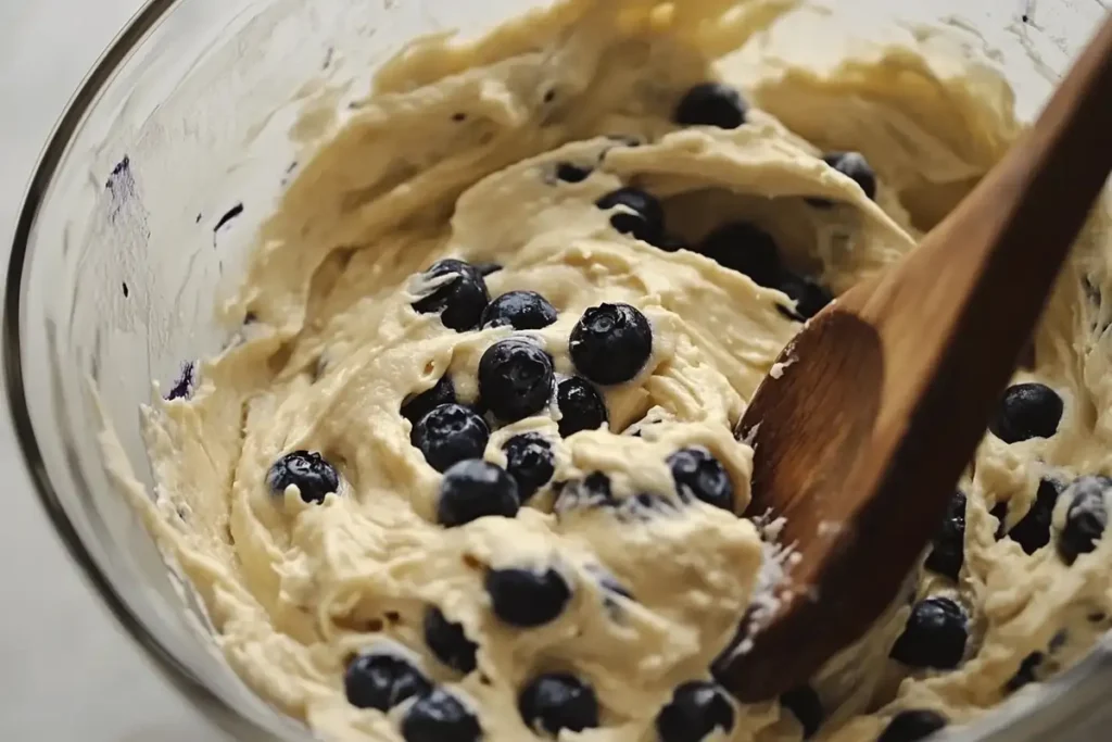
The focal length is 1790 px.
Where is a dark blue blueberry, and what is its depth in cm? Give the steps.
Location: (950, 541)
Endpoints: (943, 575), (960, 490)
Size in pixels = sqrt((960 - 943)^2 + (575 - 490)^2) = 87 px
True size: about 1.4 cm
Distance from the camera = focal length * true size / size in pixels = 1790 * 1.4 / 87 = 28.8 cm
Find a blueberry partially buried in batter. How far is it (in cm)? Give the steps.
Location: (476, 493)
Endpoints: (437, 501), (516, 485)
Size in pixels = sqrt((516 - 437)^2 + (501 - 485)^2) = 81 px
True size: about 1.3 cm
Distance from the camera = focal length * true size / size in pixels = 1790 * 1.3 / 81 = 28.7 cm
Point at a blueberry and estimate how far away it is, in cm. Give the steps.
Location: (744, 251)
Endpoints: (707, 235), (780, 271)
Size in pixels = sqrt((780 - 707)^2 + (271 - 235)^2) = 81 px
True size: about 1.5 cm
Distance from the camera = focal length * true size / size in pixels = 1790 * 1.5 / 81 = 33.1 cm
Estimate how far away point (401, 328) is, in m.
0.316
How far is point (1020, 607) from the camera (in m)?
0.280
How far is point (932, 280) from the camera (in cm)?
26.2
